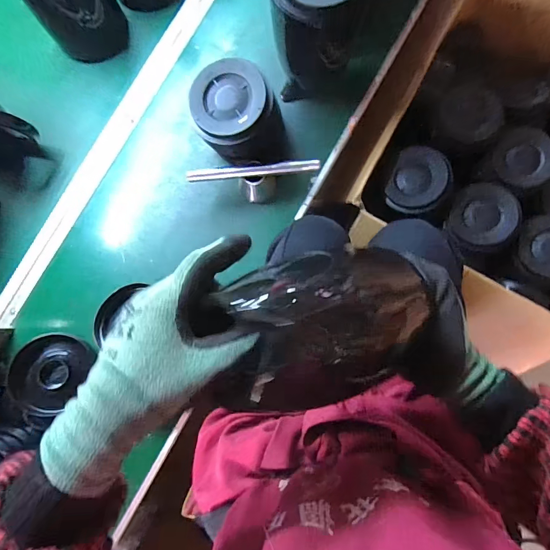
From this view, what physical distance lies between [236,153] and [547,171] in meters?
0.55

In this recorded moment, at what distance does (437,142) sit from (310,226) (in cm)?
34.8

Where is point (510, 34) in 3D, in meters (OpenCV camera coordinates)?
(0.483, -0.494, 0.763)

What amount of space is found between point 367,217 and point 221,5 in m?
0.46

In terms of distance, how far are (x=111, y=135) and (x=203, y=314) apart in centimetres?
51.8

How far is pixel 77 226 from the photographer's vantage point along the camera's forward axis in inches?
24.70

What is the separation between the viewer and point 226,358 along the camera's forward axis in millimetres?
237

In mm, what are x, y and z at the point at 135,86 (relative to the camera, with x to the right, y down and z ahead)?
(-243, -329, 647)

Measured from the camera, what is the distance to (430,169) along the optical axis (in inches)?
25.87

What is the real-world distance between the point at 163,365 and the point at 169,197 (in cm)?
45.4

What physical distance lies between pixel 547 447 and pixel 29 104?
822 mm

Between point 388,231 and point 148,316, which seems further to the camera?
point 388,231

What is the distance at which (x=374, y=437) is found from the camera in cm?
43.9

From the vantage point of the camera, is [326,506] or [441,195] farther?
[441,195]

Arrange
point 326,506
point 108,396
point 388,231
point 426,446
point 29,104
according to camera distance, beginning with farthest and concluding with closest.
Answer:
1. point 29,104
2. point 388,231
3. point 426,446
4. point 326,506
5. point 108,396

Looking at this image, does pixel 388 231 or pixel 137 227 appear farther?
pixel 137 227

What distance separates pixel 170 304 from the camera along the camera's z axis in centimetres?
24.1

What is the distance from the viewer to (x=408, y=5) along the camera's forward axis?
2.102 feet

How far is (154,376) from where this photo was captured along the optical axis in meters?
0.23

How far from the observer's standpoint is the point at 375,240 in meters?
0.56

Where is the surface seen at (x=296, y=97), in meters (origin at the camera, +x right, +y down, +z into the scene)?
(0.037, -0.304, 0.638)

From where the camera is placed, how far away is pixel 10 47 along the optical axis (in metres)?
0.65

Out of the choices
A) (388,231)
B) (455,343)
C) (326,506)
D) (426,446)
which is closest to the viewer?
(326,506)
